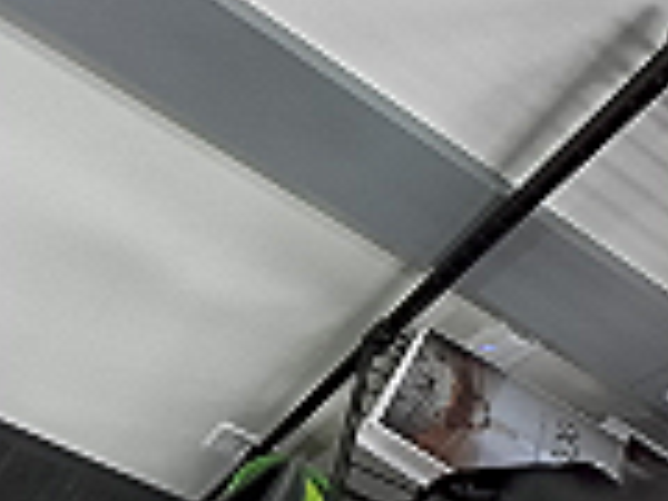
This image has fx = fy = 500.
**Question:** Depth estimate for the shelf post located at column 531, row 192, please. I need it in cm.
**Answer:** approx. 45.2 cm

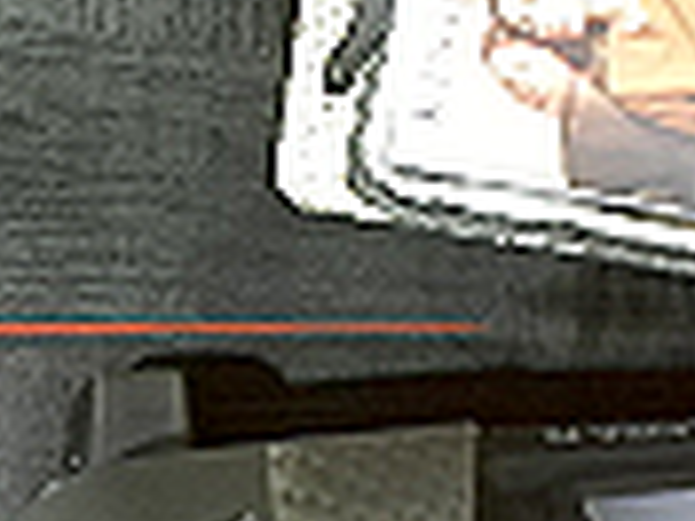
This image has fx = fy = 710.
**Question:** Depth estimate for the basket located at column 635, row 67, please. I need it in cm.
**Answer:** approx. 44.6 cm

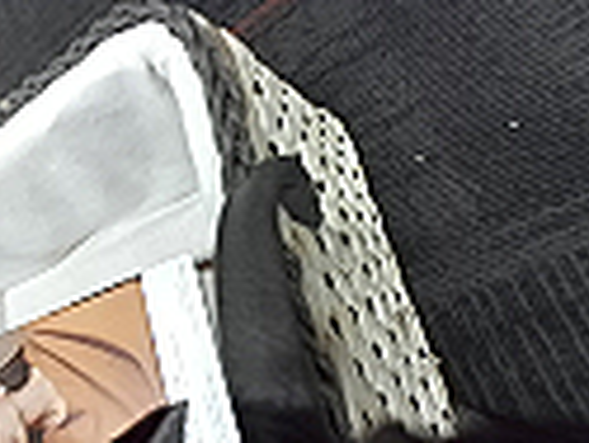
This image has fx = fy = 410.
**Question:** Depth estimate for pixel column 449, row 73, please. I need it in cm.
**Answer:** approx. 26.4 cm

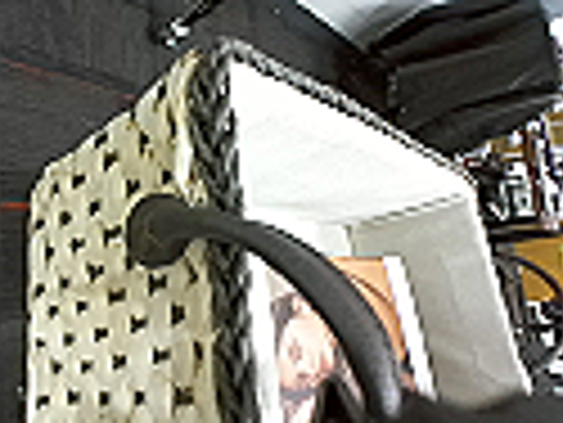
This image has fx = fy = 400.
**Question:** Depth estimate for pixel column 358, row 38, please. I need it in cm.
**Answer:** approx. 197.4 cm

